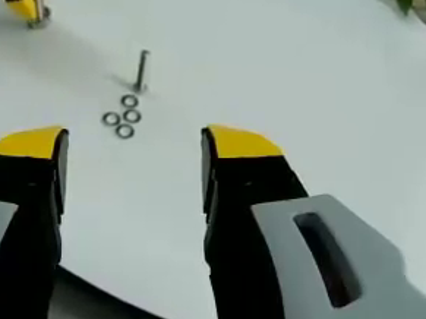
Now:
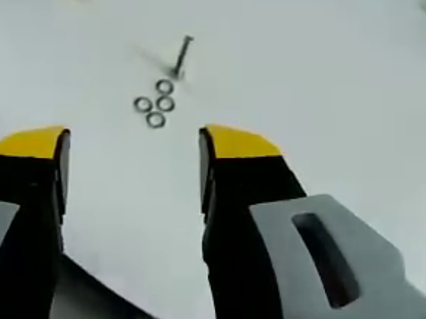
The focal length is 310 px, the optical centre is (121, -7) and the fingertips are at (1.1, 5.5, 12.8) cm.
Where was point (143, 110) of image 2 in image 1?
[112, 123]
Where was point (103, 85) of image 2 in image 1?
[70, 105]
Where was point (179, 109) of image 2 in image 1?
[145, 119]
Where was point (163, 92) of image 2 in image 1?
[128, 106]
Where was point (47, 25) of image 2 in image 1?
[15, 57]
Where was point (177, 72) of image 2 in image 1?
[139, 86]
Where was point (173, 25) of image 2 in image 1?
[134, 43]
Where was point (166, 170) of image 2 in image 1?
[141, 176]
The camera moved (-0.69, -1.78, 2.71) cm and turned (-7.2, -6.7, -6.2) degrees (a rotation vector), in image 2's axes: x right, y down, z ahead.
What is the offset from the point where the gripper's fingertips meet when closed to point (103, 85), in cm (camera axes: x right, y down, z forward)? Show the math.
Same point in image 1: (70, 105)
Lens distortion: too large to triangulate
Depth by eye ≈ 30.2 cm
Right of the camera ≈ -1.8 cm
Down from the camera ≈ 9.2 cm
From the fingertips = (right, down, depth) − fingertips = (-1.8, 9.2, 30.2) − (1.1, 5.5, 12.8) = (-2.9, 3.7, 17.4) cm
Between the fingers? no
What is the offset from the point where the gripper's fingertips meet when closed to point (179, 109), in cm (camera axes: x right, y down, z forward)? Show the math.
Same point in image 1: (145, 119)
Lens distortion: small
Corrected for the turn = (145, 119) rotated by (7.2, 6.7, 6.2) degrees = (169, 81)
Shift in y = 81 − 109 = -28 px
Pixels from centre = 81 − (-7) = 88 px
Depth = (focal length × move down − pixels from centre × move ahead) ÷ shift = (310 × (-1.78) − 88 × 2.71) ÷ (-28) = (-551.8 − 238.48) ÷ (-28) = -790.28 ÷ (-28) = 28.2 cm
Right of the camera ≈ 5.6 cm
Down from the camera ≈ 11.1 cm
From the fingertips = (right, down, depth) − fingertips = (5.6, 11.1, 28.2) − (1.1, 5.5, 12.8) = (4.5, 5.6, 15.4) cm
Between the fingers? no
